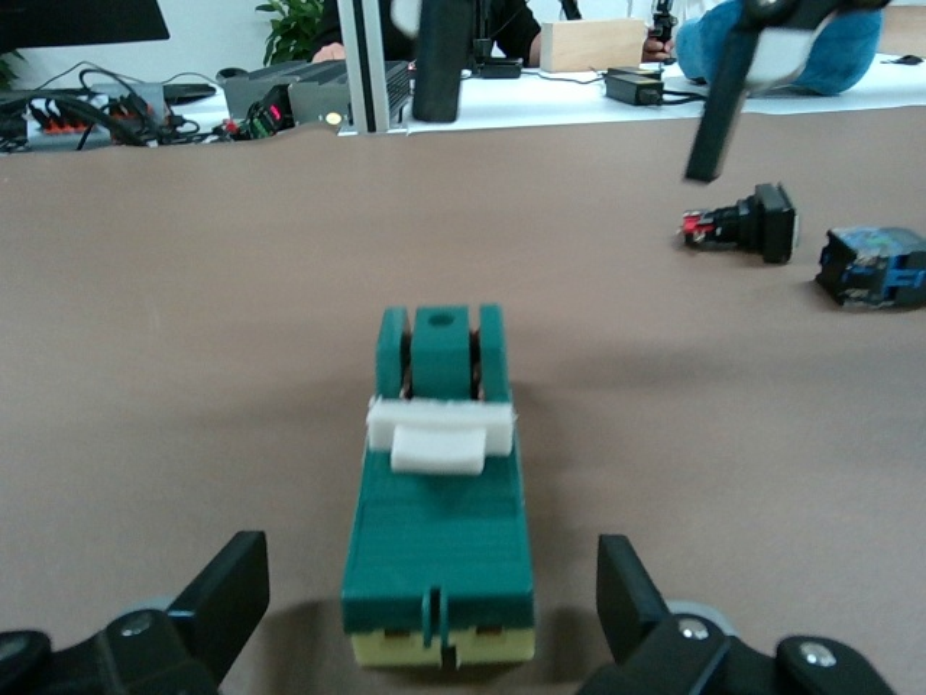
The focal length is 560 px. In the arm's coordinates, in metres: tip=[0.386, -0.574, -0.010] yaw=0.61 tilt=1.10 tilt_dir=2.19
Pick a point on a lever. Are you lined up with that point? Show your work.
Lever: pixel (439, 433)
Going straight down, the gripper lands at: (432, 565)
Gap right in the picture ≈ 0.005 m
Gap up in the picture ≈ 0.004 m
Picture right, in the arm's axes = (cos(yaw), sin(yaw)) = (cos(0.61), sin(0.61)) = (0.820, 0.573)
Picture up, in the arm's axes = (-sin(yaw), cos(yaw)) = (-0.573, 0.820)
Move = gap right · picture right + gap up · picture up = 0.005 · (0.820, 0.573) + 0.004 · (-0.573, 0.820) = (0.002, 0.006) m
Goal = tip + move = (0.386, -0.574) + (0.002, 0.006) = (0.388, -0.568) m
Distance to move = √(0.002² + 0.006²) = 0.006 m
Lined up (within 0.02 m)? 0.006 < 0.02, so yes
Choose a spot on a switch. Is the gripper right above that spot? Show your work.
Switch: pixel (439, 543)
Going straight down, the gripper lands at: (432, 565)
Gap right in the picture ≈ 0.005 m
Gap up in the picture ≈ -0.019 m, after correcting for the viewing angle (in raw pixels, the point is above the landing spot)
Picture right, in the arm's axes = (cos(yaw), sin(yaw)) = (cos(0.61), sin(0.61)) = (0.820, 0.573)
Picture up, in the arm's axes = (-sin(yaw), cos(yaw)) = (-0.573, 0.820)
Move = gap right · picture right + gap up · picture up = 0.005 · (0.820, 0.573) + (-0.019) · (-0.573, 0.820) = (0.015, -0.013) m
Goal = tip + move = (0.386, -0.574) + (0.015, -0.013) = (0.401, -0.587) m
Distance to move = √(0.015² + (-0.013)²) = 0.01985 m
Lined up (within 0.02 m)? 0.01985 < 0.02, so yes
